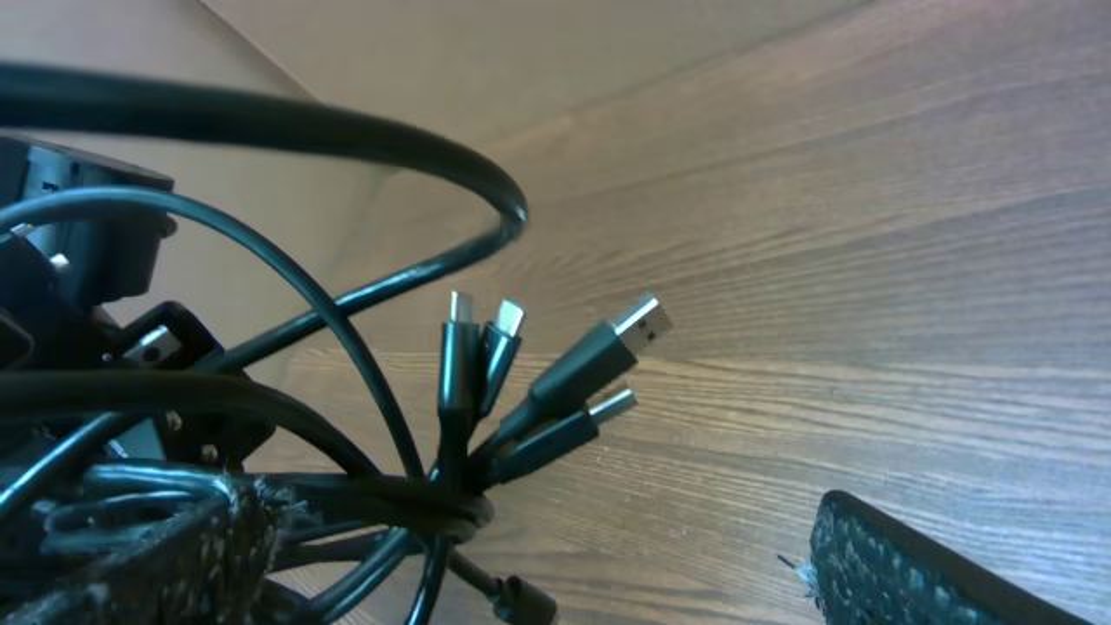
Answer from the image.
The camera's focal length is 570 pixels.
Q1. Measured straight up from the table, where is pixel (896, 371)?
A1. 0.0 cm

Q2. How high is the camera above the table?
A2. 38.3 cm

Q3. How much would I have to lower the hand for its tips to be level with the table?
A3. 30.7 cm

